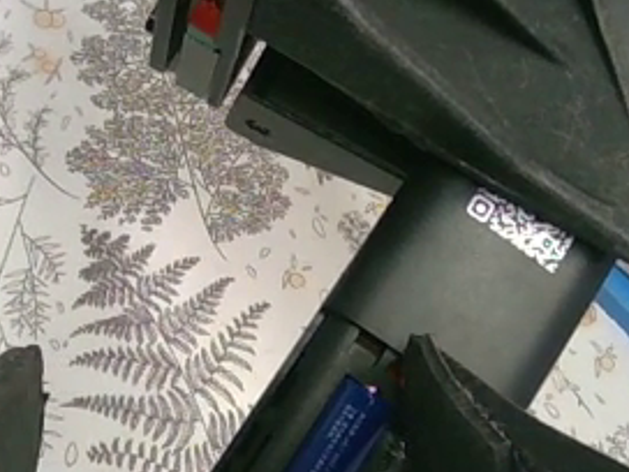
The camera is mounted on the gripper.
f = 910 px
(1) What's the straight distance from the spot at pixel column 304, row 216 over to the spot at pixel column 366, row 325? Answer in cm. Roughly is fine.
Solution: 29 centimetres.
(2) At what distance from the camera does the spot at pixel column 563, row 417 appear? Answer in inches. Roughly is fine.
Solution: 17 inches.
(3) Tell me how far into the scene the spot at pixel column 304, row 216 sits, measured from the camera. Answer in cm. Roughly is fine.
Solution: 44 centimetres.
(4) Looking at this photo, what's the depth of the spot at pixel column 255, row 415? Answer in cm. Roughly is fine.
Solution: 15 centimetres.
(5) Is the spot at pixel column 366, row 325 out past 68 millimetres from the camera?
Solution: Yep.
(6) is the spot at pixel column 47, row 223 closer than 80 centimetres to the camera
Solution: Yep.
